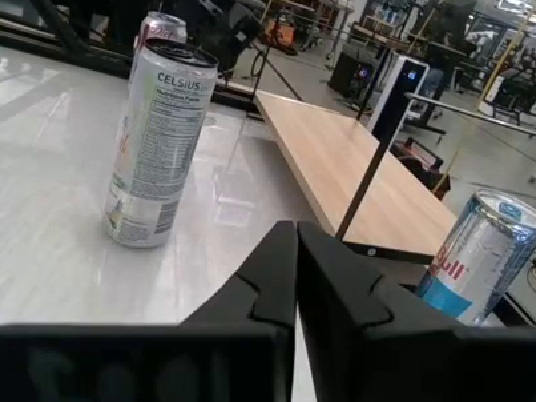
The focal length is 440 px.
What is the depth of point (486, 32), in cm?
426.4
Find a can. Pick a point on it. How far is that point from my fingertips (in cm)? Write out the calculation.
Where the fingertips would meet: pixel (299, 238), depth ~ 10.9 cm
Can: pixel (158, 144), depth ~ 30.3 cm
Ahead = object depth - fingertip depth = 30.3 - 10.9 = 19.4 cm
Right of the fingertips ~ -7.9 cm
Down from the fingertips ~ -3.2 cm
Distance = sqrt(ahead**2 + right**2 + down**2) = sqrt(19.4**2 + (-7.9)**2 + (-3.2)**2) = 21.2 cm
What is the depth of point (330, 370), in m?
0.074
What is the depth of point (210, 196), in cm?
44.6
